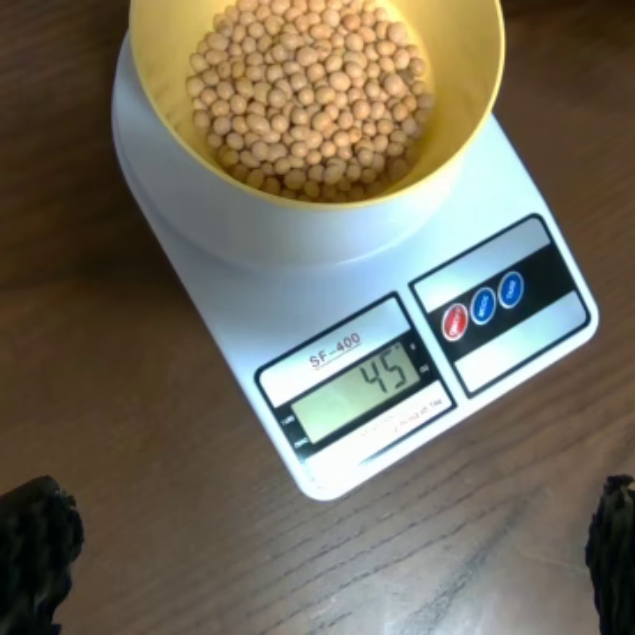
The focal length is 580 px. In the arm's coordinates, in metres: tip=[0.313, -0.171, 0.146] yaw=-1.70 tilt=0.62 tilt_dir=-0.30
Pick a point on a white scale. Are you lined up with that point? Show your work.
White scale: pixel (374, 344)
Spot straight below the gripper: (297, 456)
Offset right in the picture: about 0.030 m
Offset up in the picture: about 0.045 m
Picture right, in the arm's axes = (cos(yaw), sin(yaw)) = (cos(-1.70), sin(-1.70)) = (-0.129, -0.992)
Picture up, in the arm's axes = (-sin(yaw), cos(yaw)) = (0.992, -0.129)
Move = offset right * picture right + offset up * picture up = 0.030 * (-0.129, -0.992) + 0.045 * (0.992, -0.129) = (0.041, -0.036) m
New position = tip + move = (0.313, -0.171) + (0.041, -0.036) = (0.354, -0.207) m
Length of the move = sqrt(0.041^2 + (-0.036)^2) = 0.055 m
Lined up (within 0.02 m)? 0.055 >= 0.02, so no
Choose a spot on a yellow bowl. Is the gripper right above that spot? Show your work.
Yellow bowl: pixel (455, 27)
Spot straight below the gripper: (297, 456)
Offset right in the picture: about 0.050 m
Offset up in the picture: about 0.156 m
Picture right, in the arm's axes = (cos(yaw), sin(yaw)) = (cos(-1.70), sin(-1.70)) = (-0.129, -0.992)
Picture up, in the arm's axes = (-sin(yaw), cos(yaw)) = (0.992, -0.129)
Move = offset right * picture right + offset up * picture up = 0.050 * (-0.129, -0.992) + 0.156 * (0.992, -0.129) = (0.148, -0.070) m
New position = tip + move = (0.313, -0.171) + (0.148, -0.070) = (0.461, -0.241) m
Length of the move = sqrt(0.148^2 + (-0.070)^2) = 0.164 m
Lined up (within 0.02 m)? 0.164 >= 0.02, so no
